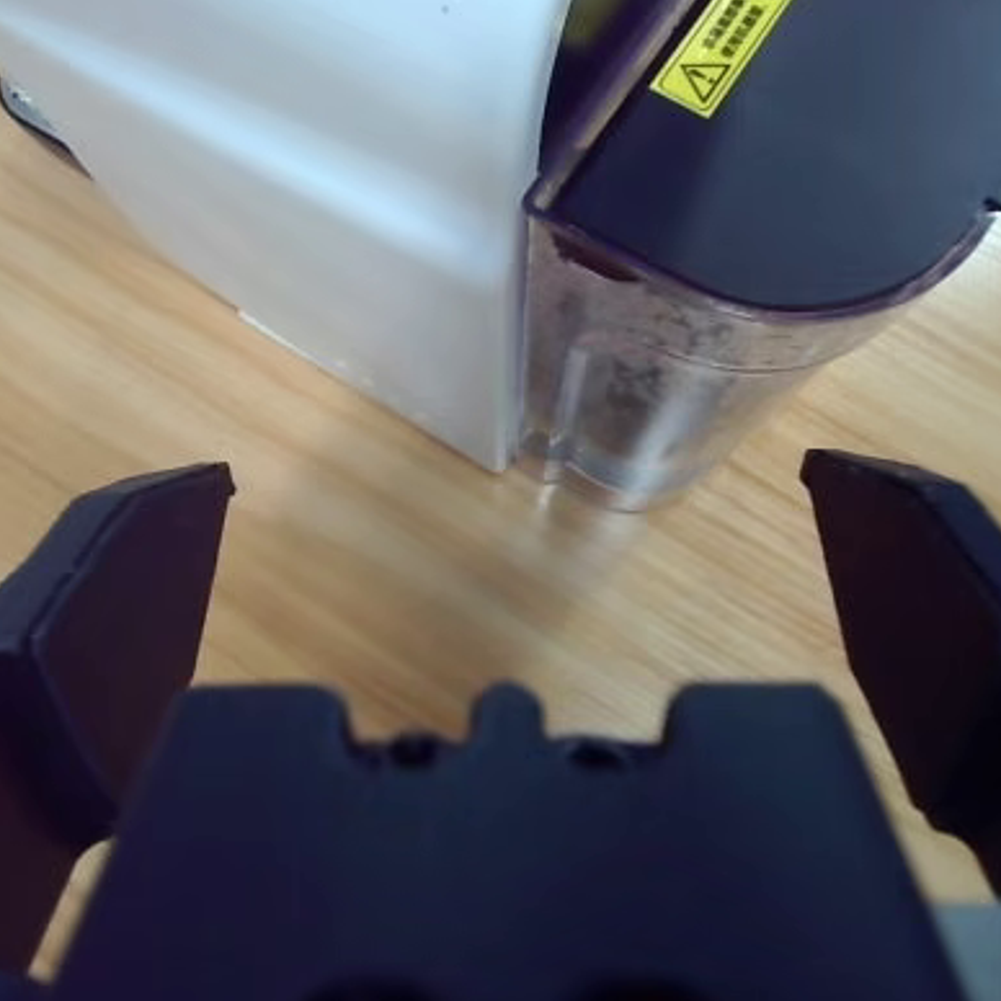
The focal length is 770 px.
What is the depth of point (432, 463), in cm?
29.5
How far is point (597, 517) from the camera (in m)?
0.291
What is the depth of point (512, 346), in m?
0.184
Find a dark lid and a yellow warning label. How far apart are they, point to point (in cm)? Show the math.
Dark lid: at (819, 99), depth ~ 13.6 cm
Yellow warning label: at (736, 21), depth ~ 14.0 cm
Gap across the image ~ 2.1 cm
Depth gap = 14.0 - 13.6 = 0.4 cm
Straight-line distance = sqrt(gap across the image**2 + depth gap**2) = sqrt(2.1**2 + 0.4**2) = 2.1 cm
